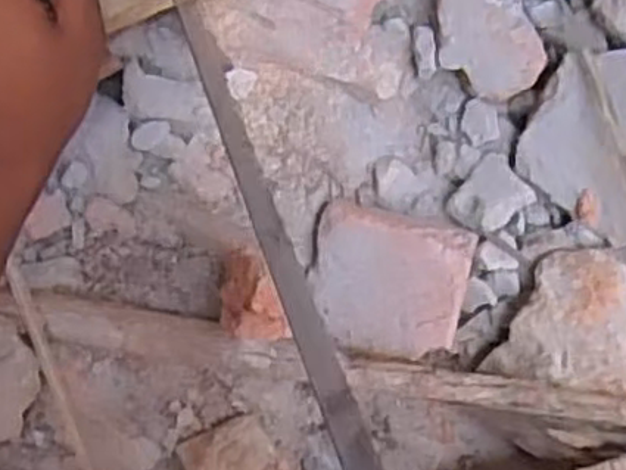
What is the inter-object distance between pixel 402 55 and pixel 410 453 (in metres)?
0.209

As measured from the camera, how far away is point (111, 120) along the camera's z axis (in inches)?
19.75

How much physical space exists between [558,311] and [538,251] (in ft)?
0.117

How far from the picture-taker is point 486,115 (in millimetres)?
512

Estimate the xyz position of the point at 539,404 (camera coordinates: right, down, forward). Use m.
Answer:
(0.110, 0.082, 0.479)

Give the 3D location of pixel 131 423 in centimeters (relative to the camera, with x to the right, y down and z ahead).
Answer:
(-9.5, 9.9, 51.0)

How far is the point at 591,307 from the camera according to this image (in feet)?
1.597

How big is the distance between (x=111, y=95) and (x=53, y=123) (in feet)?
0.326

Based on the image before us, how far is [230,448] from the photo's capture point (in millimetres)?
493

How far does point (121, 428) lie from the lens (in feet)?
1.673

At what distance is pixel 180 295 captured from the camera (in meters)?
0.515

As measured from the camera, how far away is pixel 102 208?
511 mm

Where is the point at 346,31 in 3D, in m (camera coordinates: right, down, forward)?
(0.018, -0.106, 0.498)

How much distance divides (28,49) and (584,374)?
0.993ft

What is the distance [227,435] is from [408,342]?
0.104 m

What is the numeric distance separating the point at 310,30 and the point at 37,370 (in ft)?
0.745

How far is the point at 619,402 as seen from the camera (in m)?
0.470

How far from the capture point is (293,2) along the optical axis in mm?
472
